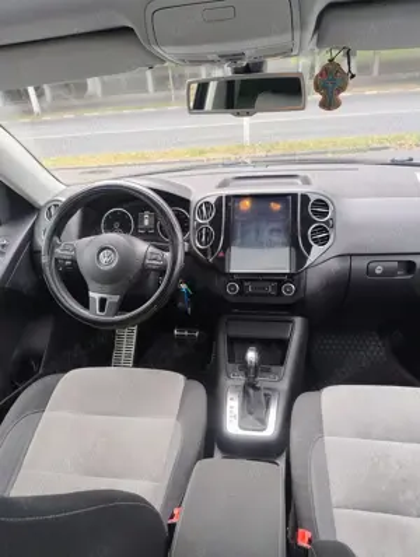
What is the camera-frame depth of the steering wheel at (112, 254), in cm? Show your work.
Edges: (112, 180), (112, 329)
Physical size across the view ≈ 38.6 cm
Apparent size = 329 − 180 = 149 px
Focal length ≈ 390 px
Depth = focal length × physical size / apparent size = 390 × 38.6 / 149 = 101.0 cm
